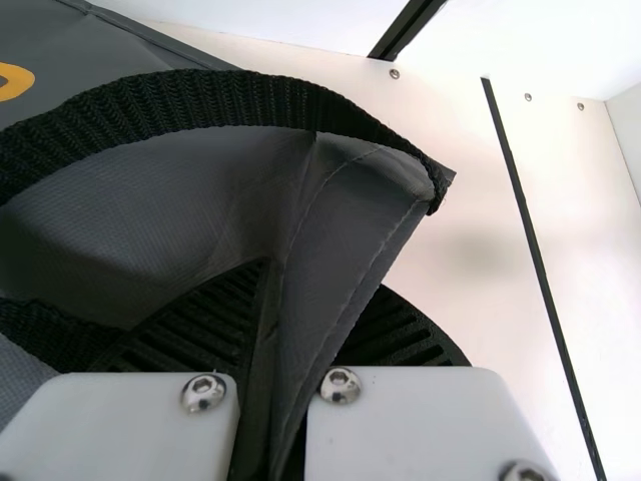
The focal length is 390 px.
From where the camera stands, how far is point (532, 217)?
0.525 metres

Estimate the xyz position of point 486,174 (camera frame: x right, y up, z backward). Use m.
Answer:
(0.216, 0.078, -0.508)

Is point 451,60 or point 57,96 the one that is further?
point 451,60

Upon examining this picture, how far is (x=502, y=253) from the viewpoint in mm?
482

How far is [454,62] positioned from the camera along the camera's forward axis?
0.518 metres

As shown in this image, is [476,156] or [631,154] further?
[631,154]

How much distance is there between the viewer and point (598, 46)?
1.761ft

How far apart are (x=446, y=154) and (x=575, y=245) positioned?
0.244 m

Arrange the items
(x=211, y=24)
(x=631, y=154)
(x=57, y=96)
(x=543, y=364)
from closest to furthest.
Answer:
(x=57, y=96)
(x=211, y=24)
(x=543, y=364)
(x=631, y=154)

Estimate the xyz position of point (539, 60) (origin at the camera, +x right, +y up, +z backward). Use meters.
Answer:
(0.310, 0.246, -0.548)

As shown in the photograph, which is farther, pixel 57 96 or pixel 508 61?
pixel 508 61

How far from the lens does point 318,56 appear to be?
0.442 metres

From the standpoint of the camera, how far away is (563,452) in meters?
0.440

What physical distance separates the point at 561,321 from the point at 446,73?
35.9 cm

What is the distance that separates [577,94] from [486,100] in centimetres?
23.2

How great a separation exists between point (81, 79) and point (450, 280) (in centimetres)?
39.1

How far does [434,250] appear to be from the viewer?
0.438m

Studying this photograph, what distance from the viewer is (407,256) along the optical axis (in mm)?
420

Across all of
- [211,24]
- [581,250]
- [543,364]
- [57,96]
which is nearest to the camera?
[57,96]

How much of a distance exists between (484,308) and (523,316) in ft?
0.207

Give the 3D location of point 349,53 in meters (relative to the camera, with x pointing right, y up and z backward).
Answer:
(0.034, 0.214, -0.462)

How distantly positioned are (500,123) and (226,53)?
38.5 cm

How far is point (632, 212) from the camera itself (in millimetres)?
638
